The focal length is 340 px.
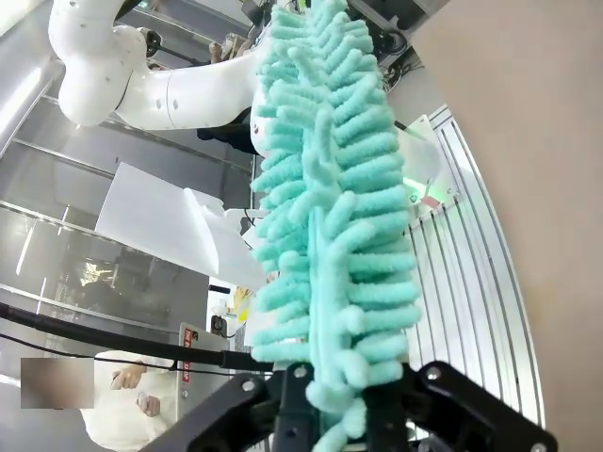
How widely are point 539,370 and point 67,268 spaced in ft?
8.59

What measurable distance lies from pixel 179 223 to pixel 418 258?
0.50 m

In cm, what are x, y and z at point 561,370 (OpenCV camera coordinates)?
(26.6, 13.5, 25.1)

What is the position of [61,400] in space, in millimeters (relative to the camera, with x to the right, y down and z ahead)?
(-832, 584, 916)

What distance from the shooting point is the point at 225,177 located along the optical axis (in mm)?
3059

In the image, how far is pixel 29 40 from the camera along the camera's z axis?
1.76m

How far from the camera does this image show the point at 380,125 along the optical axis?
115 millimetres

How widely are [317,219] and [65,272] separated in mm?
2577

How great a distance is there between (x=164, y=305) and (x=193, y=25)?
2994 mm

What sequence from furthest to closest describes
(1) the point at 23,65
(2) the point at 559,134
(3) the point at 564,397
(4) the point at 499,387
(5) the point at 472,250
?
(1) the point at 23,65, (5) the point at 472,250, (4) the point at 499,387, (2) the point at 559,134, (3) the point at 564,397

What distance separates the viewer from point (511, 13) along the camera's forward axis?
368 mm

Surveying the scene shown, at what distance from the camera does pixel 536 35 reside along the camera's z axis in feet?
1.08

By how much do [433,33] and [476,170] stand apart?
0.27m

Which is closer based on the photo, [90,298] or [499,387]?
[499,387]

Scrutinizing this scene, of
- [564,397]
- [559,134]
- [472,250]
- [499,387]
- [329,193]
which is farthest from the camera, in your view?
[472,250]

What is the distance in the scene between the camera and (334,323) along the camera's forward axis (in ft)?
0.32

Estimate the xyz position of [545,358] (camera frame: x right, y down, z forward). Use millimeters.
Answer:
(257, 126, 271)

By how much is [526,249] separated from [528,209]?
1.83 inches

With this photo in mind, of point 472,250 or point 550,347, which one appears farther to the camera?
point 472,250

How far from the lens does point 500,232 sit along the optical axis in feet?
1.57

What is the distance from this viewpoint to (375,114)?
4.45 inches

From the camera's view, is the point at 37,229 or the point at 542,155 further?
the point at 37,229

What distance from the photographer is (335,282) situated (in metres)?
0.10
